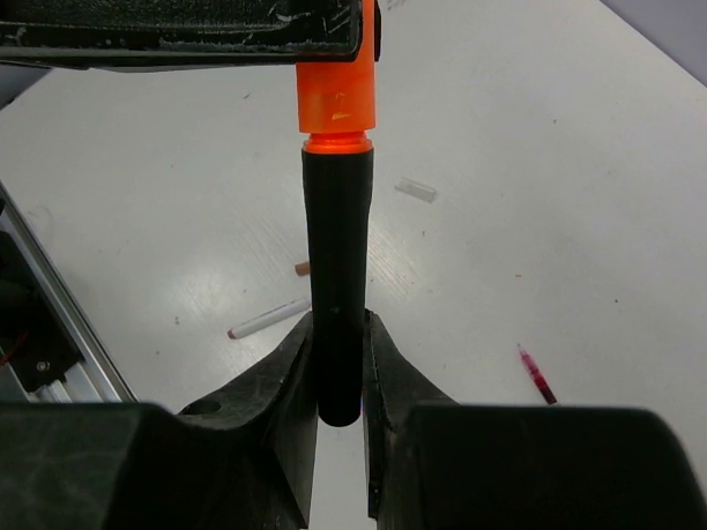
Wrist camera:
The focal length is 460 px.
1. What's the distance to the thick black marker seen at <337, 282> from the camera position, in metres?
0.111m or so.
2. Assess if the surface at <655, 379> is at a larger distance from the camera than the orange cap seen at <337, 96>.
Yes.
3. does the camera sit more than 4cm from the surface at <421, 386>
Yes.
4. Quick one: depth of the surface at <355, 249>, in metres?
The depth is 0.109m.
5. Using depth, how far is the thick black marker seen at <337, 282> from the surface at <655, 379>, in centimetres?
Around 45.6cm, point to point.
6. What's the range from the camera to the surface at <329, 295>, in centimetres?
That's 11.3cm.
